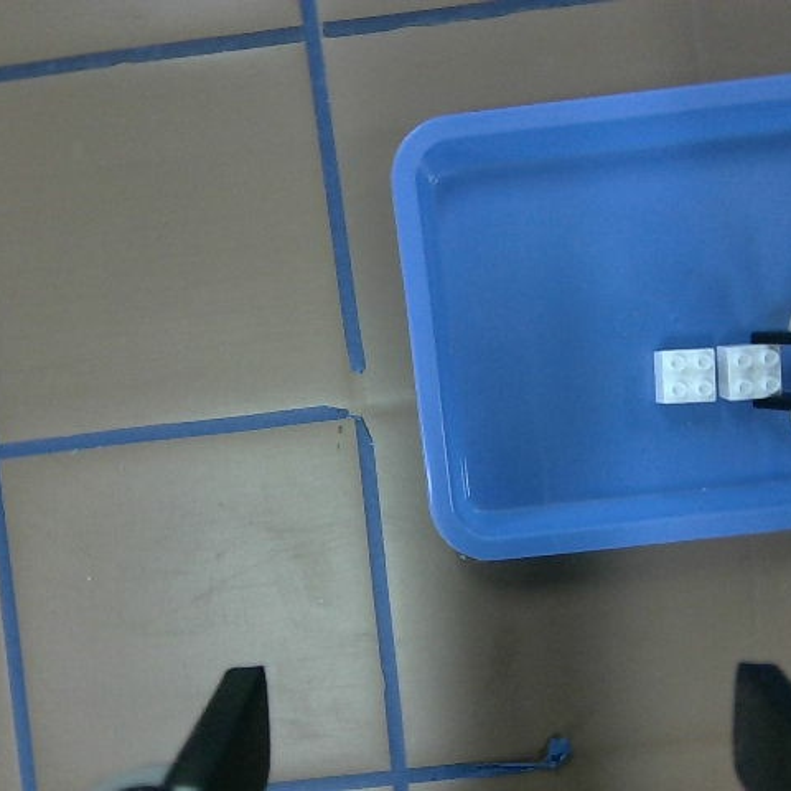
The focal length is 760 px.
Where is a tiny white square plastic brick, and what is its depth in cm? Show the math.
Pixel: (684, 371)
Edges: (654, 377), (714, 375)
Size in the image = √((714 − 654)² + (377 − 375)²) = 60 px
True size ≈ 3.6 cm
Depth = focal length × true size / size in the image = 760 × 3.6 / 60 = 45.6 cm
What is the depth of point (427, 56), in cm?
48.5
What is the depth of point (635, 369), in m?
0.49
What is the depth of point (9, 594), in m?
0.50
